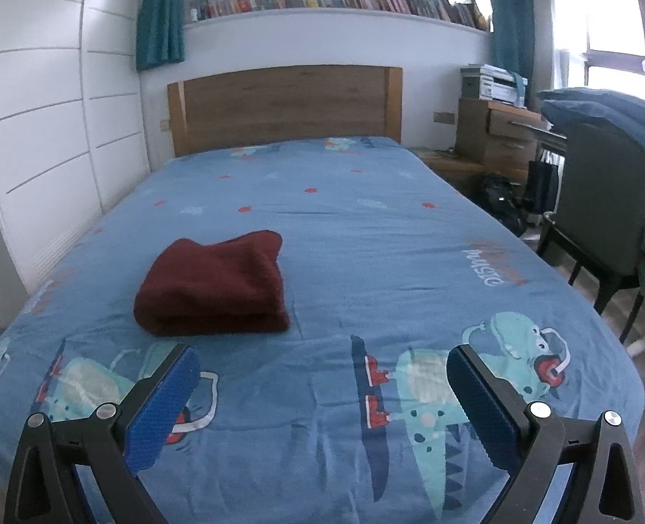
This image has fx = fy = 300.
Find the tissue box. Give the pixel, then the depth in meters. I can't find the tissue box in this picture.
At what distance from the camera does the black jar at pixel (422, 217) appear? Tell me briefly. I don't see the black jar anywhere in the frame.
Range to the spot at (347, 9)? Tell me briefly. 1.41 m or so.
